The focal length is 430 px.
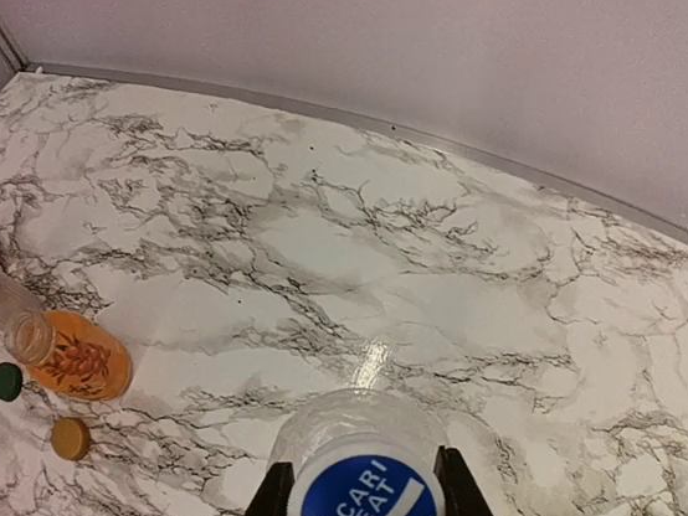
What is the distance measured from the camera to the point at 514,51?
32.7 cm

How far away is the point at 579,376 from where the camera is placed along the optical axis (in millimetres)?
325

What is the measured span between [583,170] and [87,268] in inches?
20.97

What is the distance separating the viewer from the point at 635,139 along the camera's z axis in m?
0.340

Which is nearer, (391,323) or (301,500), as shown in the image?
(301,500)

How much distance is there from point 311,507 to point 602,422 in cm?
34.5

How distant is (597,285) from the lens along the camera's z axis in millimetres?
362

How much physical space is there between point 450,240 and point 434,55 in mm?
176

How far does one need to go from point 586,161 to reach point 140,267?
467 millimetres

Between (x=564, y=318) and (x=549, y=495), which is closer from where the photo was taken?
(x=549, y=495)

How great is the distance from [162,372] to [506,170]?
390 millimetres

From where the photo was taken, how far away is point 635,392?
0.313m

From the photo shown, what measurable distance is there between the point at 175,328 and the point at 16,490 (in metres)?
0.241

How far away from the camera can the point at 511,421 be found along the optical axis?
0.312m

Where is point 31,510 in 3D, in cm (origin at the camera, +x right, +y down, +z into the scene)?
(-29.3, 23.4, 27.7)

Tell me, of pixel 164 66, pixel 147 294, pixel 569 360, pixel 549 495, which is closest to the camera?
pixel 549 495

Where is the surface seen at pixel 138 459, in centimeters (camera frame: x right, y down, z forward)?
(-17.4, 16.9, 30.5)

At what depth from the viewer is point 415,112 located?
44.1cm

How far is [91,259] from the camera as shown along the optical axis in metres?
0.394

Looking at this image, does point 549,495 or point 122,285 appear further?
point 122,285

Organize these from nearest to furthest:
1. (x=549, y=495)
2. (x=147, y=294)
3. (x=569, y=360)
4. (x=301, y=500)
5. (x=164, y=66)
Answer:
(x=301, y=500) → (x=549, y=495) → (x=569, y=360) → (x=147, y=294) → (x=164, y=66)

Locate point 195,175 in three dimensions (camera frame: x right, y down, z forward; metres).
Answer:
(-0.159, -0.089, 0.435)

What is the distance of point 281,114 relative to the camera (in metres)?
0.470
